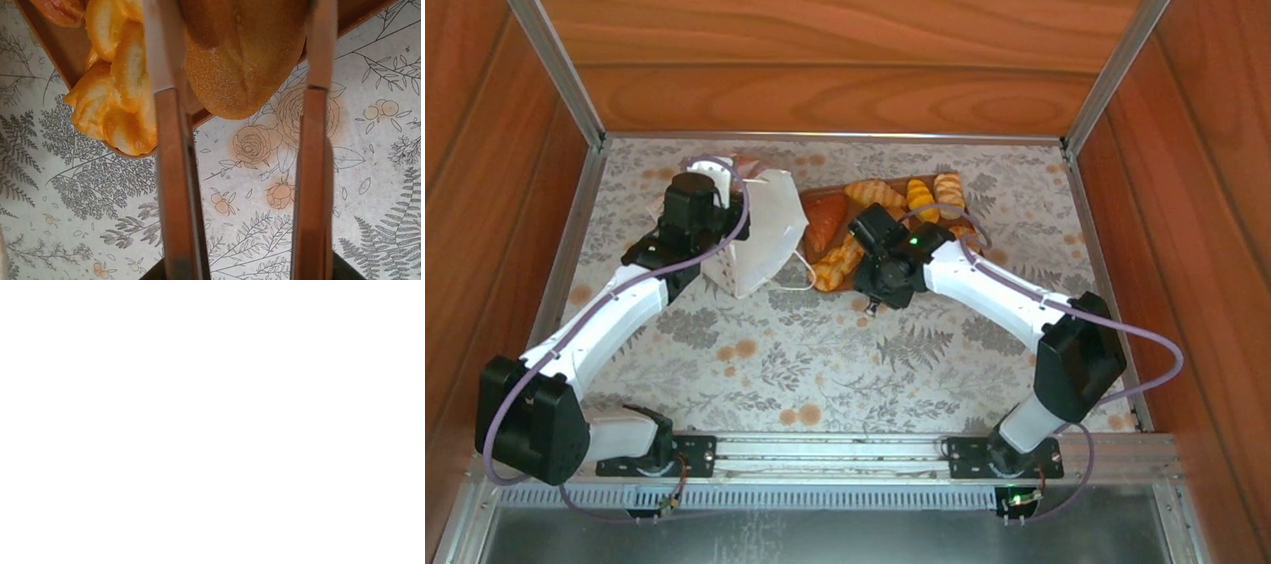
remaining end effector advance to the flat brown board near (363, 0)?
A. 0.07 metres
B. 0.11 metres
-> B
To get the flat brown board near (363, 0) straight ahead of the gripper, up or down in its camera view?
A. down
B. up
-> B
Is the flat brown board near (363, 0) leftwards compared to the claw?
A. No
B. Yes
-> A
